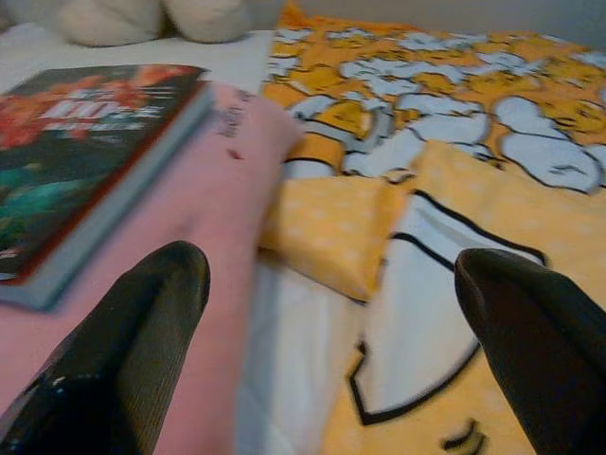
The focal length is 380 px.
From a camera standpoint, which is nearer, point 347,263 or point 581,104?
point 347,263

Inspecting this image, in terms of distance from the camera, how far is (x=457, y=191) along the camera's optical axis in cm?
28.6

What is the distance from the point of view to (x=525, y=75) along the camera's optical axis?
710mm

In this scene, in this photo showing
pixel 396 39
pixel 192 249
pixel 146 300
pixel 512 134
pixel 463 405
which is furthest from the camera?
pixel 396 39

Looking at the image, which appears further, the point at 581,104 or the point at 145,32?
the point at 145,32

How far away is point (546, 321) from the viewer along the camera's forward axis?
0.223 ft

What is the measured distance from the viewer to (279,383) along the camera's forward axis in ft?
0.794

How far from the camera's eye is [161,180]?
22.0 cm

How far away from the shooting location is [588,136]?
0.488m

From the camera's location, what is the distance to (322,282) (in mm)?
299

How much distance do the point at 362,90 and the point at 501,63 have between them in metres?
0.348

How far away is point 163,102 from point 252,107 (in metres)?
0.102

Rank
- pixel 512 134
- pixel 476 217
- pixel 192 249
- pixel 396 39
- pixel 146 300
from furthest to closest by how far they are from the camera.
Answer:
pixel 396 39 → pixel 512 134 → pixel 476 217 → pixel 192 249 → pixel 146 300

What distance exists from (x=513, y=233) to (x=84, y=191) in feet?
0.835

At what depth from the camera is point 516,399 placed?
0.078m

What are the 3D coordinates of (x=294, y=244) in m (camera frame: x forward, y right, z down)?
(0.313, -0.005, 0.016)

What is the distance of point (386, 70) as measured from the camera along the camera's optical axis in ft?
2.420

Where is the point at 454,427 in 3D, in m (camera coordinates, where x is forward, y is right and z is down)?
(0.188, 0.076, 0.100)

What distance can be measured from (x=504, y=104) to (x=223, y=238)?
0.539m

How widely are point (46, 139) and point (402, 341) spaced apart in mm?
235

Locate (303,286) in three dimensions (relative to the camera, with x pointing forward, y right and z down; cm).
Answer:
(30.3, 0.3, 4.9)

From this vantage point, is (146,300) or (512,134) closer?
(146,300)

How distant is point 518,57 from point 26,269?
0.960 metres
